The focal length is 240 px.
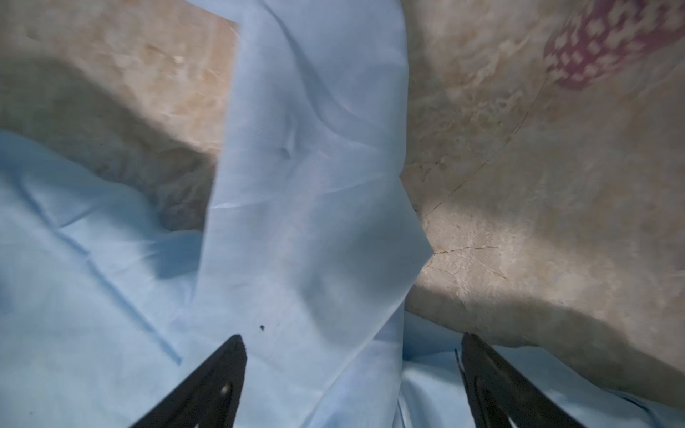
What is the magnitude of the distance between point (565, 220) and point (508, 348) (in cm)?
8.3

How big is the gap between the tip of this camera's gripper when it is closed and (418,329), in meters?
0.080

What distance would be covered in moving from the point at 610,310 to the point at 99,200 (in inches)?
12.42

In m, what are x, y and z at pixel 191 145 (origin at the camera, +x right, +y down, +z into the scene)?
(-0.122, -0.046, 0.181)

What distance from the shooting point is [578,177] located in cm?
14.4

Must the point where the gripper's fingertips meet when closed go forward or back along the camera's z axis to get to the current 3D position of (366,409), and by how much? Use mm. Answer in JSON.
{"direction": "forward", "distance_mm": 35}

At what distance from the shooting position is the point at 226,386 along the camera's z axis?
81 millimetres

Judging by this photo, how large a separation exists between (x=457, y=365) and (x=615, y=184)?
13.7 centimetres

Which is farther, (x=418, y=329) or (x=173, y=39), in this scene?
(x=173, y=39)

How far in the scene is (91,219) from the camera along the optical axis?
138 millimetres

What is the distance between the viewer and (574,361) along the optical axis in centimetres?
15.1

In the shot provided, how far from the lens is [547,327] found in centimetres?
15.2

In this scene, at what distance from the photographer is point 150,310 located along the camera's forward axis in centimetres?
13.6

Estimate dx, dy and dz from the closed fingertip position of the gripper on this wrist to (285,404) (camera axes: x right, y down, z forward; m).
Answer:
(-0.035, 0.049, 0.037)

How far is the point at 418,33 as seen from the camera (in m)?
0.153

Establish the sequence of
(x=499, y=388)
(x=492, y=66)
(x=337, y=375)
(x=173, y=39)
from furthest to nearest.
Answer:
(x=173, y=39) > (x=492, y=66) > (x=337, y=375) > (x=499, y=388)

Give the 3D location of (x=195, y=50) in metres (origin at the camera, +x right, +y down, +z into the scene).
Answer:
(-0.115, -0.110, 0.176)

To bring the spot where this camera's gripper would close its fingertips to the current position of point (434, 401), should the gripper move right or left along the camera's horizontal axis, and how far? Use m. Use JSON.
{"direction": "right", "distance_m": 0.046}

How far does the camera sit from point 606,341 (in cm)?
14.7

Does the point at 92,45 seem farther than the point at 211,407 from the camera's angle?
Yes

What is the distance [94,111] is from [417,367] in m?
0.296

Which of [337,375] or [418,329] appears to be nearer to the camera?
[337,375]

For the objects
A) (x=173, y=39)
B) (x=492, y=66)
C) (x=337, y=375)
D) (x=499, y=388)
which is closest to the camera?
(x=499, y=388)

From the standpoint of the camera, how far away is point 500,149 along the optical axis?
150 mm

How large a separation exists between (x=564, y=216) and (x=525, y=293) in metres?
0.051

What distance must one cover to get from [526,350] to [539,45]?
174 mm

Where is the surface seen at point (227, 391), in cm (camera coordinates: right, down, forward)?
(-4.3, 5.8, 8.2)
